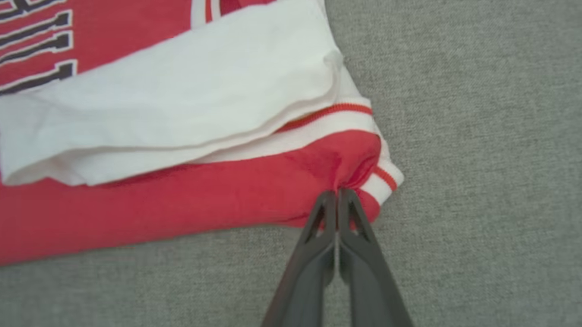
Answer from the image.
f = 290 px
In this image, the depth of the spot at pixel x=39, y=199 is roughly 13 cm.
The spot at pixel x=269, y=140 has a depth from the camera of 11 cm.
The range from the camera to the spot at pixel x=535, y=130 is 11 cm.
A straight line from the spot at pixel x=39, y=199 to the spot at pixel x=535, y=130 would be 21 cm long.
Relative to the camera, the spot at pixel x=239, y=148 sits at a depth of 11 cm.
